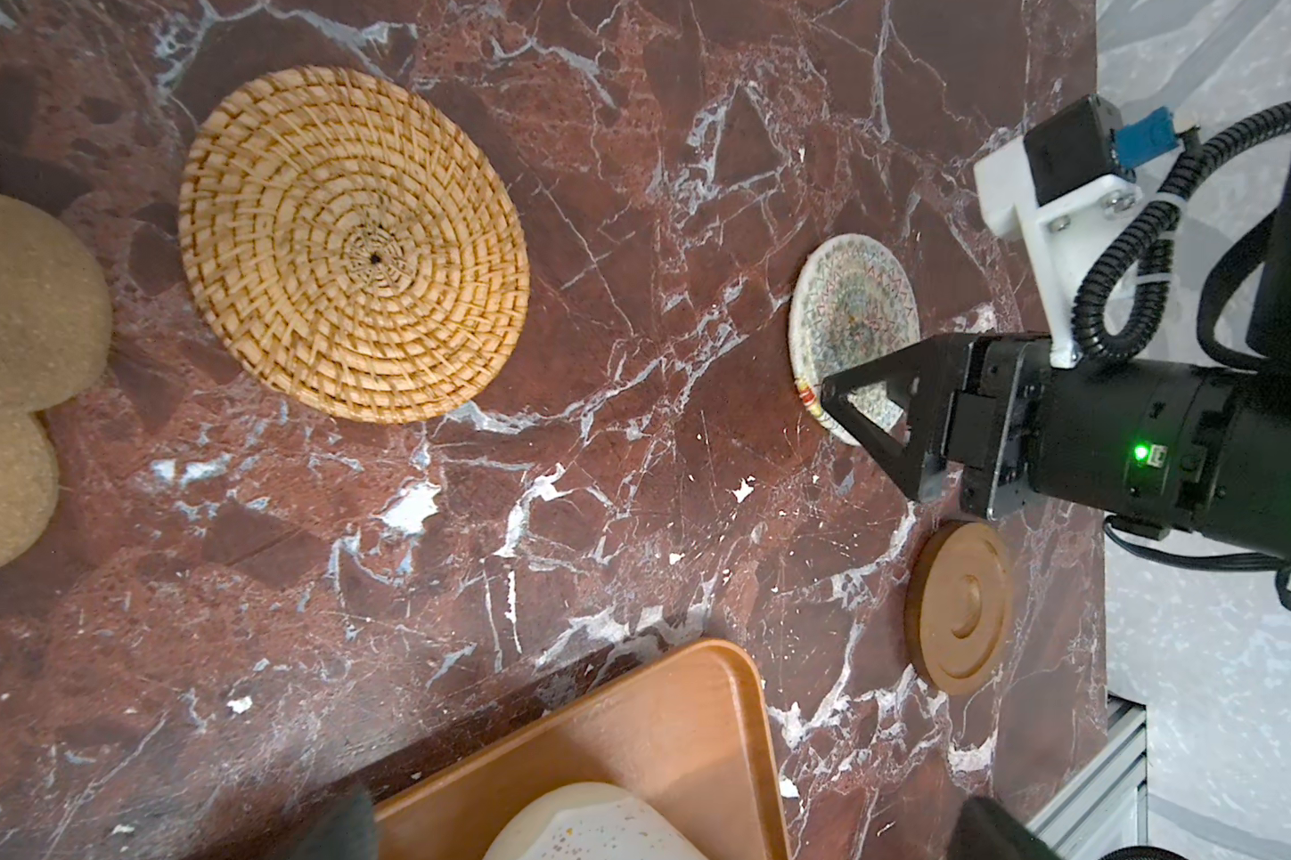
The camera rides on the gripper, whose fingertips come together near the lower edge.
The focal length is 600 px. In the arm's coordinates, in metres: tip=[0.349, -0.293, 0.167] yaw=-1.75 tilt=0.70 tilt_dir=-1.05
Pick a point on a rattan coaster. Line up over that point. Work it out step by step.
Rattan coaster: at (355, 246)
Spot straight below the gripper: (427, 624)
Gap right in the image ≈ -0.023 m
Gap up in the image ≈ 0.124 m
Image right, in the arm's axes = (cos(yaw), sin(yaw)) = (cos(-1.75), sin(-1.75)) = (-0.178, -0.984)
Image up, in the arm's axes = (-sin(yaw), cos(yaw)) = (0.984, -0.178)
Move = gap right × image right + gap up × image up = -0.023 × (-0.178, -0.984) + 0.124 × (0.984, -0.178) = (0.126, 0.001) m
Target = tip + move = (0.349, -0.293) + (0.126, 0.001) = (0.475, -0.292) m
Length of the move = √(0.126² + 0.001²) = 0.126 m
Already lined up (within 0.02 m)? 0.126 ≥ 0.02, so no
